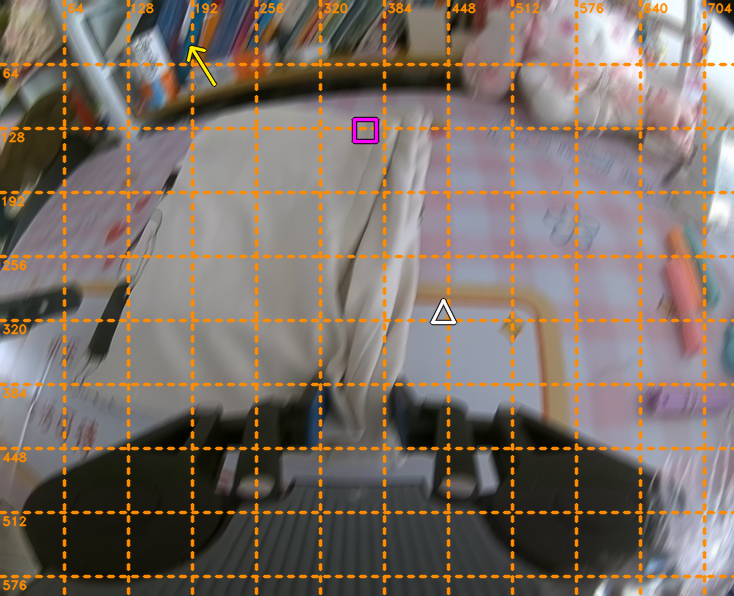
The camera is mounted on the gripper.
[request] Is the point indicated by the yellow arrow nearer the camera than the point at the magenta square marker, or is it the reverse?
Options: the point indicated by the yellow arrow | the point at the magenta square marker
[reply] the point at the magenta square marker
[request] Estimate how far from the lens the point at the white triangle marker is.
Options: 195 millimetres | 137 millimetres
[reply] 195 millimetres
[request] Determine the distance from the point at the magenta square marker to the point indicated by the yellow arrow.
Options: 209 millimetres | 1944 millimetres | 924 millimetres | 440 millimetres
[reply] 440 millimetres
